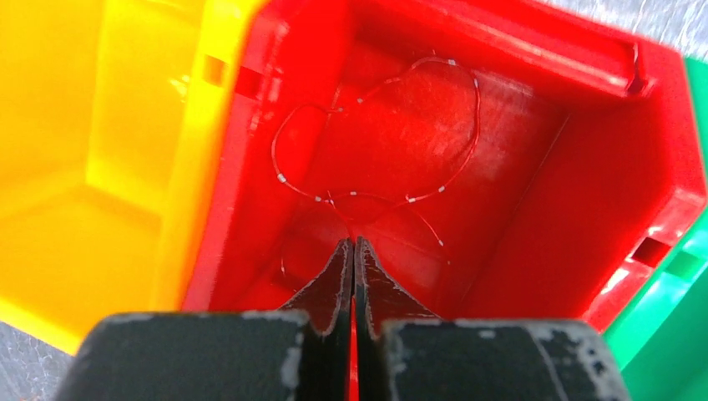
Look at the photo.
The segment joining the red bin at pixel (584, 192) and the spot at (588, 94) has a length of 0.032 m.
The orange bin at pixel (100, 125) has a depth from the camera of 0.187 m.
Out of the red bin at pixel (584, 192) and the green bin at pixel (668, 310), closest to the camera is the green bin.
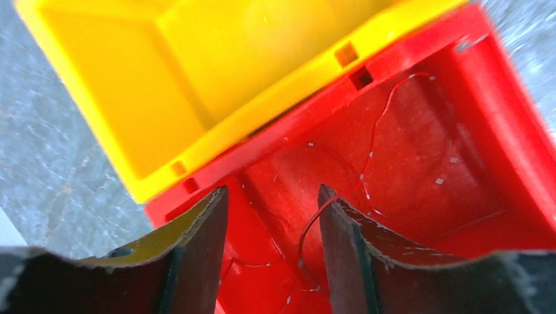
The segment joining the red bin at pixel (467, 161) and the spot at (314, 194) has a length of 0.092 m.
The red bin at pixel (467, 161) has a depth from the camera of 0.171 m.
